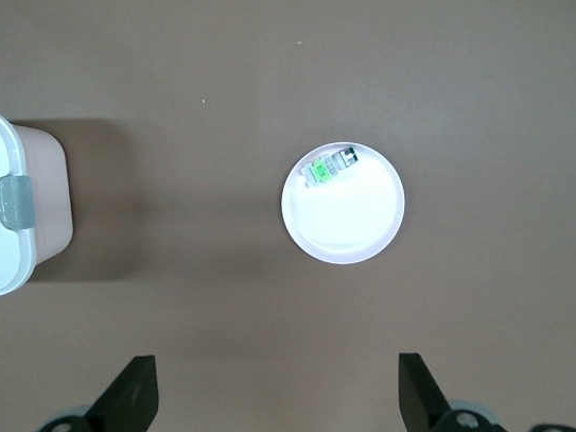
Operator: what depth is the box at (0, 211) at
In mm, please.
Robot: 506 mm
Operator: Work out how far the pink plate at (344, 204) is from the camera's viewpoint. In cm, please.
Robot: 62.8 cm
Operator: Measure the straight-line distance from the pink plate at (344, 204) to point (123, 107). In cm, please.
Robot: 36.8 cm
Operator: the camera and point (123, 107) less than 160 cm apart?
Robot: yes
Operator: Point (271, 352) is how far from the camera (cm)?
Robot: 67.8 cm
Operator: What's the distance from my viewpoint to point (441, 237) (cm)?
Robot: 62.9 cm
